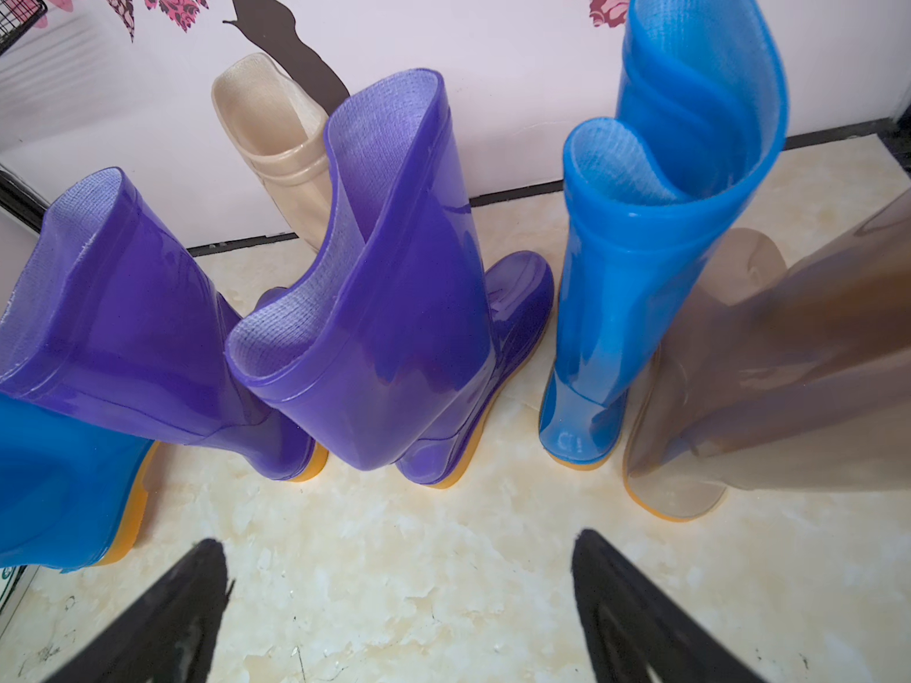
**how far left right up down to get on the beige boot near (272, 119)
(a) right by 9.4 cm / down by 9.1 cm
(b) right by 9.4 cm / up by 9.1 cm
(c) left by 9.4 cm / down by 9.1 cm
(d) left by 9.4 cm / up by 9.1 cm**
(d)

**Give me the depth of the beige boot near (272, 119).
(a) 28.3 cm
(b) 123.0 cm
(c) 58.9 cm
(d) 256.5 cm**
(a)

